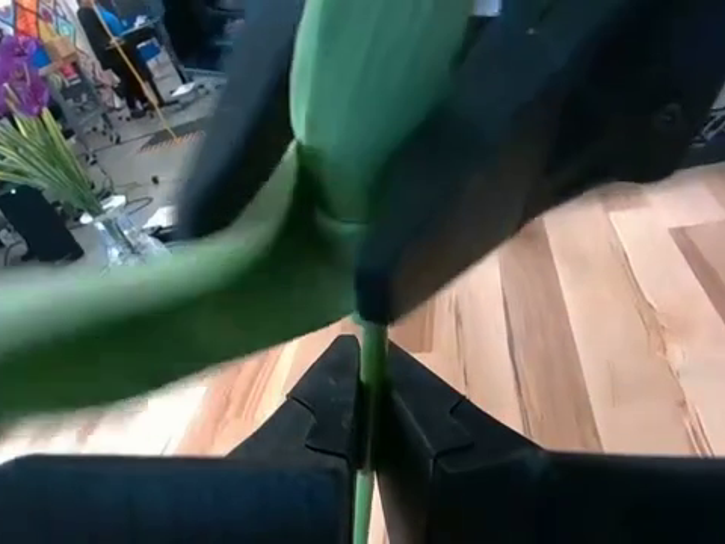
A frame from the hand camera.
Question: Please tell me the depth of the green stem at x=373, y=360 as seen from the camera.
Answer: 86 millimetres

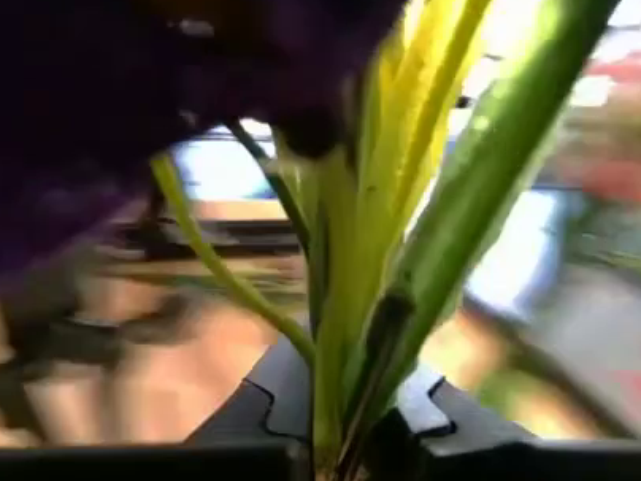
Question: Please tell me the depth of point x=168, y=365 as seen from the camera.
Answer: 470 millimetres

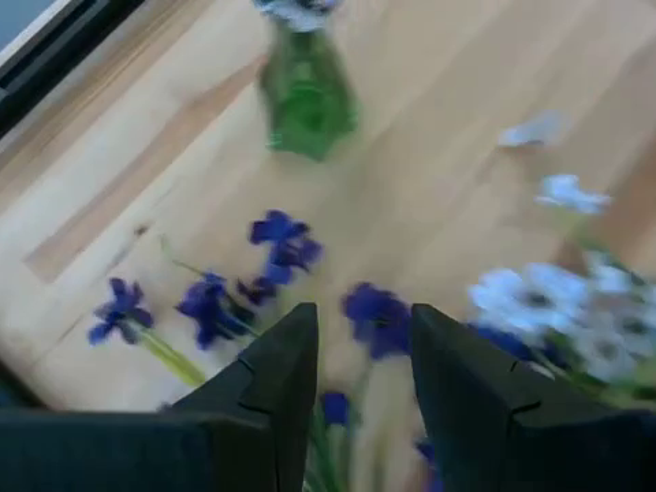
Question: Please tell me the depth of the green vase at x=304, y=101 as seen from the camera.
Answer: 274 millimetres

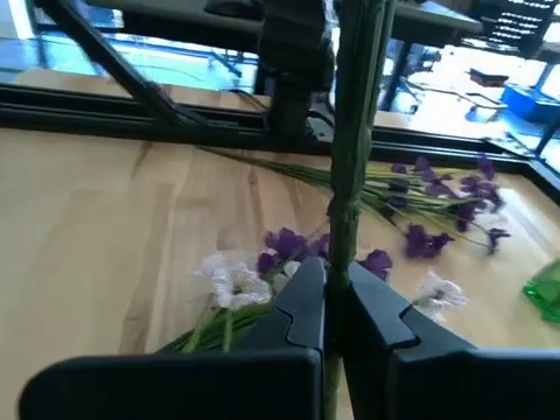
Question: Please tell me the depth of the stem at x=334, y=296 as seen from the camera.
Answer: 86 millimetres

